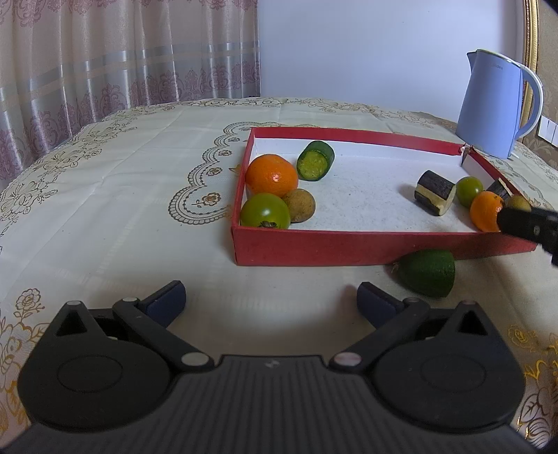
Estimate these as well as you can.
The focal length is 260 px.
please estimate depth for the blue kettle @ column 479, row 120
(Unit: millimetres)
Answer:
390 millimeters
Do you know how wide the green cut fruit @ column 314, row 161 is? (Unit: millimetres)
Answer:
31 millimeters
Of the two, the red-walled tray @ column 398, row 158 and the green cut fruit @ column 314, row 161, which one is farther back?
Answer:
the red-walled tray
